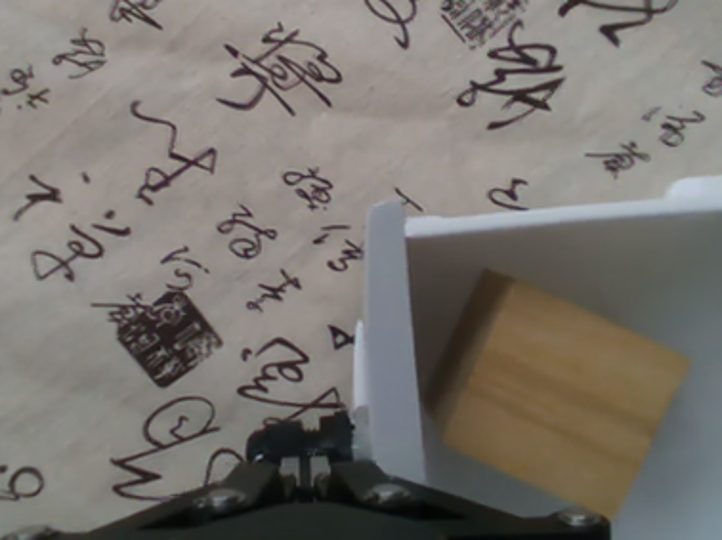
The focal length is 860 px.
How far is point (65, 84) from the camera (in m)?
0.330
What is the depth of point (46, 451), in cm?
33.0
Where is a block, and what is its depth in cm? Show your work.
Location: (551, 394)
Edges: (512, 476), (588, 312)
Span in pixels = sqrt((588 - 512)^2 + (476 - 312)^2) = 181 px
True span ≈ 5.8 cm
Depth = focal length * true span / span in pixels = 860 * 5.8 / 181 = 27.6 cm
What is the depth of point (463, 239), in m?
0.332
